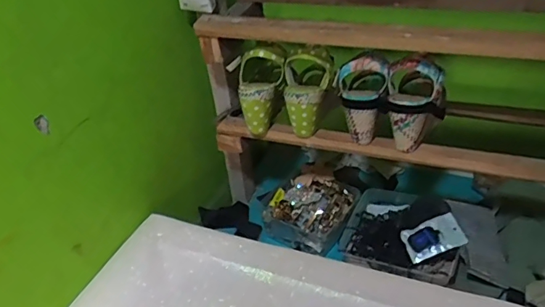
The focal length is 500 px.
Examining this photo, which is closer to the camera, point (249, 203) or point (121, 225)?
point (121, 225)

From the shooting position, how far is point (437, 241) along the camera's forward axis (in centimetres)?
83.5

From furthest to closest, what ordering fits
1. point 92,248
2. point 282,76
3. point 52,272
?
point 282,76 > point 92,248 > point 52,272

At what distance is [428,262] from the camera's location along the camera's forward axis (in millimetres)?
835

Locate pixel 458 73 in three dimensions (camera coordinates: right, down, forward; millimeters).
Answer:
(348, -149, 923)

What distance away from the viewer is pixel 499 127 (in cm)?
87.4

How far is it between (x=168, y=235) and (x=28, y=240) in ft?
0.733

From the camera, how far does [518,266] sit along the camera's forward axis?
0.833 m

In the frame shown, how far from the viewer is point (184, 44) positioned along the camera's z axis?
901 millimetres

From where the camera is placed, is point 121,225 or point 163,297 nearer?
point 163,297

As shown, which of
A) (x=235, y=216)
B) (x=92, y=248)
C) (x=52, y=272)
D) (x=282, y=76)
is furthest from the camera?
(x=235, y=216)

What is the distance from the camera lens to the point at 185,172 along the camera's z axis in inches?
39.04

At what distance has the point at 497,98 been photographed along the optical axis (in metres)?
1.008

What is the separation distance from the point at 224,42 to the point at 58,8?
0.865 ft

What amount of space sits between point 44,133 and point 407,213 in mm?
645

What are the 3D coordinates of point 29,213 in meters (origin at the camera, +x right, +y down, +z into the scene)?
(-0.316, 0.078, 0.646)

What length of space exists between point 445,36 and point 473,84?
343 mm

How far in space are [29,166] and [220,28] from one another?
13.66 inches

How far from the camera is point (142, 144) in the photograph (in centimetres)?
85.6

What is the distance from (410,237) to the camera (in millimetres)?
857

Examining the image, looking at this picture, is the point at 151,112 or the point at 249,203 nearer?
the point at 151,112

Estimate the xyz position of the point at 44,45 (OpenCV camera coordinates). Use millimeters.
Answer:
(-289, -137, 628)

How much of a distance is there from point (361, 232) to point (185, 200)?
35.4cm
